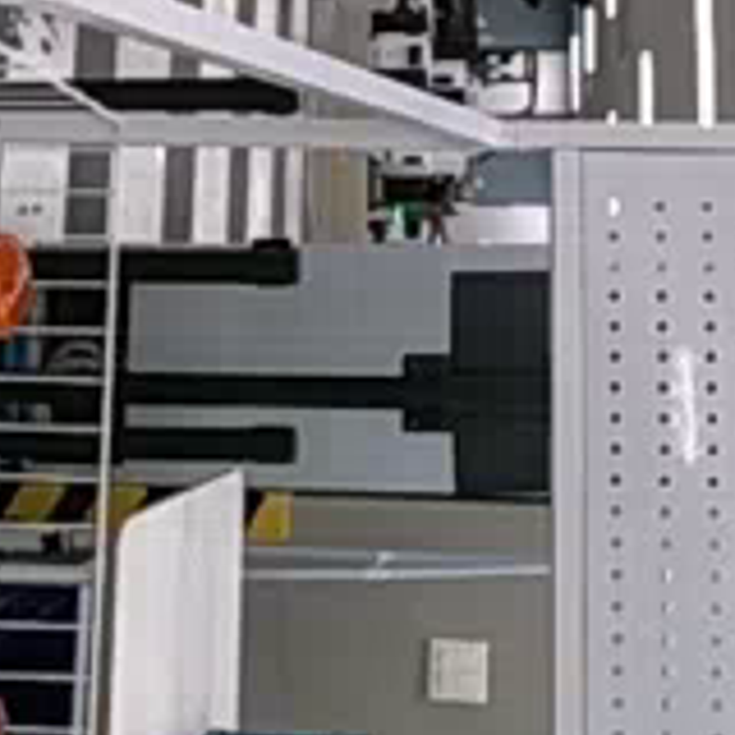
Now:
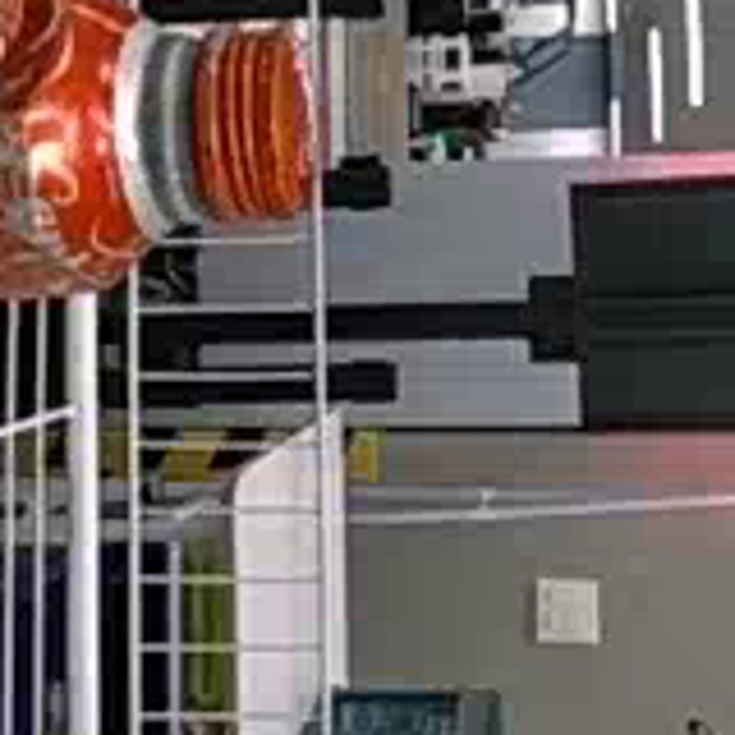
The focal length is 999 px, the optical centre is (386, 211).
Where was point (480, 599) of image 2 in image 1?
[378, 657]
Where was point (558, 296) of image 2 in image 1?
[429, 372]
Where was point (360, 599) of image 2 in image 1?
[266, 654]
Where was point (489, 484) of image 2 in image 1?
[387, 546]
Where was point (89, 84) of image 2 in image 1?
out of view
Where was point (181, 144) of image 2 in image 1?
out of view
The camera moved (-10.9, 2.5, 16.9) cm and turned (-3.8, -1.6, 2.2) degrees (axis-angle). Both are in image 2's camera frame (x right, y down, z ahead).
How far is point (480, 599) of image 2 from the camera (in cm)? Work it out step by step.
In image 1: (378, 657)
Lens distortion: small
Corrected for the turn = (378, 657) rotated by (3.8, 1.6, -2.2) degrees = (421, 579)
Shift in x = 421 − 480 = -59 px
Pixels from centre = 421 − 386 = 35 px
Depth = (focal length × move right − pixels from centre × move ahead) / shift = (999 × (-10.9) − 35 × 16.9) / (-59) = (-10889.1 − 591.5) / (-59) = -11480.6 / (-59) = 194.6 cm
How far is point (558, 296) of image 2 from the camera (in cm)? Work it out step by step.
In image 1: (429, 372)
Lens distortion: small
Corrected for the turn = (429, 372) rotated by (3.8, 1.6, -2.2) degrees = (461, 303)
Shift in x = 461 − 558 = -97 px
Pixels from centre = 461 − 386 = 75 px
Depth = (focal length × move right − pixels from centre × move ahead) / shift = (999 × (-10.9) − 75 × 16.9) / (-97) = (-10889.1 − 1267.5) / (-97) = -12156.6 / (-97) = 125.3 cm
